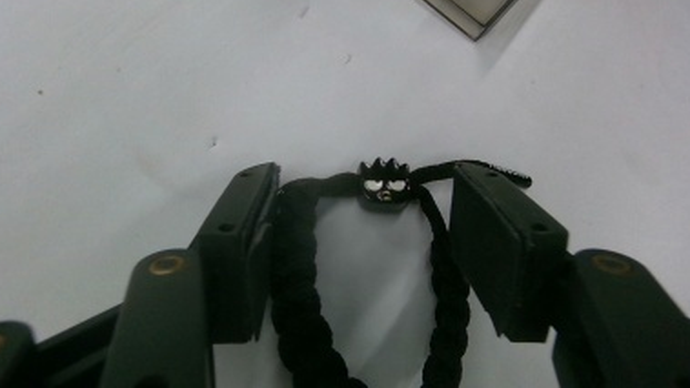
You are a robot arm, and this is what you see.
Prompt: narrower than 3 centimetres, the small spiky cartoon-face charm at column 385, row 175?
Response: yes

